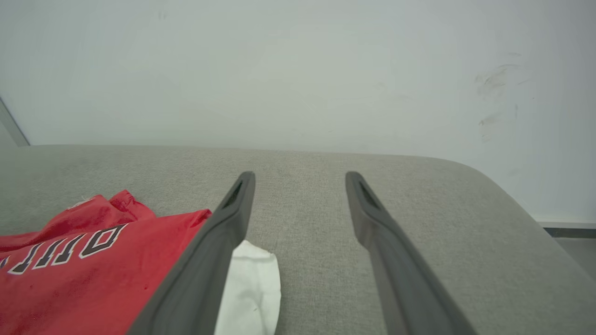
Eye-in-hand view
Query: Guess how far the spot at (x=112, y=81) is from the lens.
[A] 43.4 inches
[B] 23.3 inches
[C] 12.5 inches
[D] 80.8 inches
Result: B
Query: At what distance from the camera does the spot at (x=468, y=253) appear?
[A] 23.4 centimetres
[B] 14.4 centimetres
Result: A
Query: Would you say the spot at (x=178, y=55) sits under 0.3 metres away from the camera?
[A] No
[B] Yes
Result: A
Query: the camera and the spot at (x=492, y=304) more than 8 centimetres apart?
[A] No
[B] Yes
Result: B
